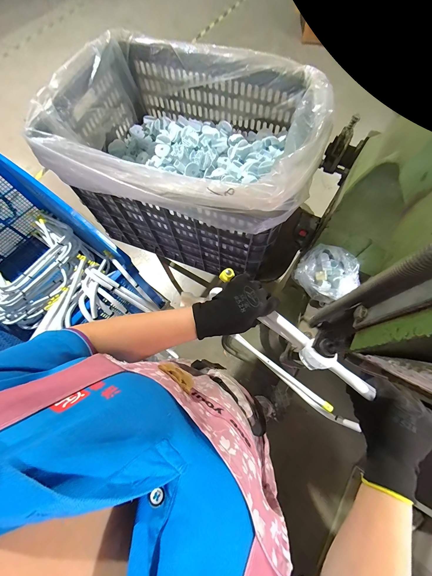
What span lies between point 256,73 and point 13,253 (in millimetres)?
1816

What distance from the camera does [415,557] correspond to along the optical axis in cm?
111.6

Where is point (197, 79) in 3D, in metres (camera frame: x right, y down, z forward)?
(-0.054, -0.593, 0.669)

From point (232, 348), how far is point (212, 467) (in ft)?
3.989

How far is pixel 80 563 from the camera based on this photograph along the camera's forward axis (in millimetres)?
127

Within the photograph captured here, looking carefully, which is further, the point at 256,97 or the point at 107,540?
the point at 256,97

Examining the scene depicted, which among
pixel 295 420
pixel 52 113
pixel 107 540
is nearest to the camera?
pixel 107 540

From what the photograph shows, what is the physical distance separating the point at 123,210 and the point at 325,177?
0.748 m

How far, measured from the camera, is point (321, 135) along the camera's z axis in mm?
431

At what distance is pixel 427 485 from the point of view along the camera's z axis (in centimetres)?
123.5

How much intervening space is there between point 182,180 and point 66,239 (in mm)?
1217

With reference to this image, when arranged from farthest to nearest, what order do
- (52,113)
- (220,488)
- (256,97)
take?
(256,97)
(52,113)
(220,488)

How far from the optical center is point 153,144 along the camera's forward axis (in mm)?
747

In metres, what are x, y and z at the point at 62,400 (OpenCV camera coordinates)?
(-0.122, 0.090, 0.187)

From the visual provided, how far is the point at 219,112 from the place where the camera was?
0.728 metres

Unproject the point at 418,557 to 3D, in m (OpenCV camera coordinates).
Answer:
(0.954, 1.269, 1.109)

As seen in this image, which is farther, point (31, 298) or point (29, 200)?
point (29, 200)

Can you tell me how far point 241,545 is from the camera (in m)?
0.159

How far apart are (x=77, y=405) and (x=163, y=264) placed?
1.131m

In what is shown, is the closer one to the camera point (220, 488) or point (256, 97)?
point (220, 488)

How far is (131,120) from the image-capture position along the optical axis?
818mm

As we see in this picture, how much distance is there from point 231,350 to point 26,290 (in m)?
1.154

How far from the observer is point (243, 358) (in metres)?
1.374
